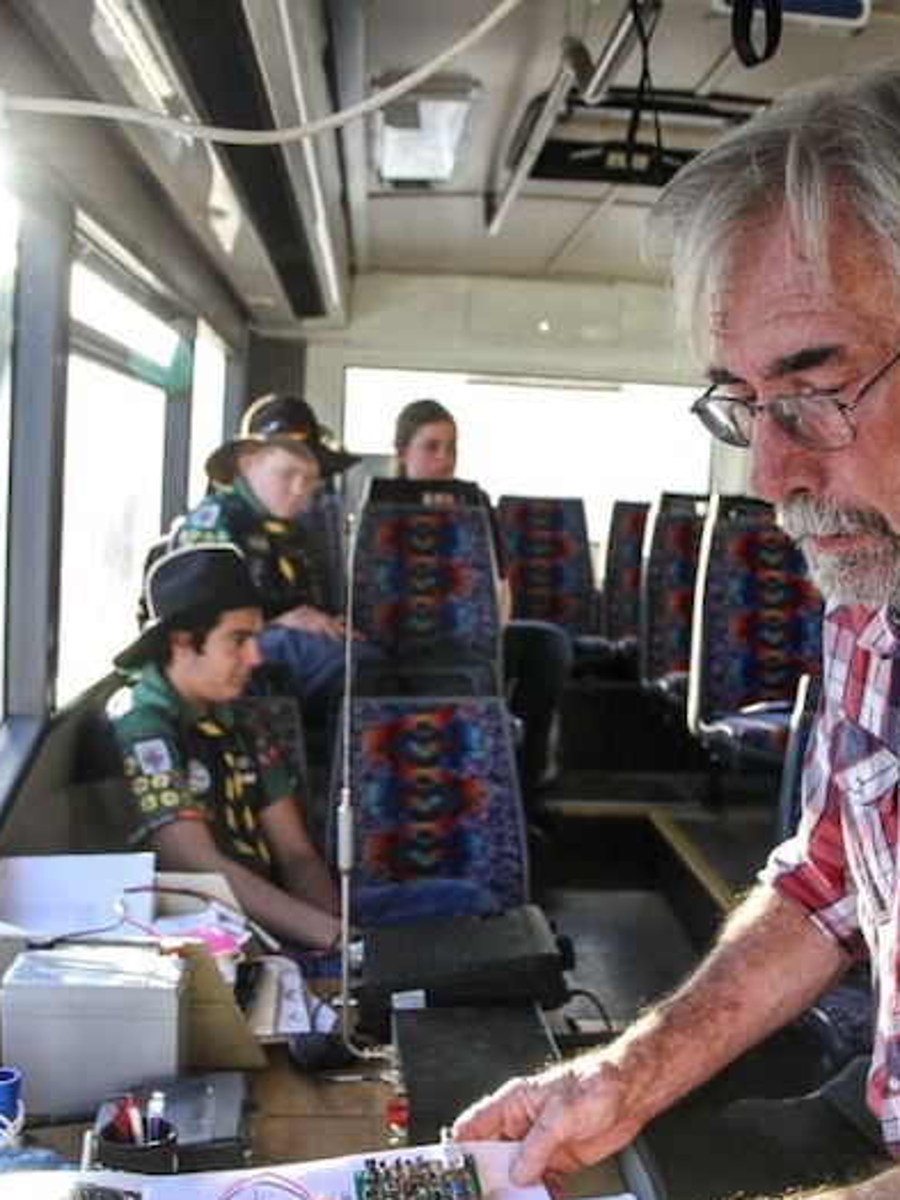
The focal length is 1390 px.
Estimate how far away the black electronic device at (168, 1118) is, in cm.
152.4
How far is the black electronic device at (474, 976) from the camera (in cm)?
191.3
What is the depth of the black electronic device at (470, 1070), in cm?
169.9
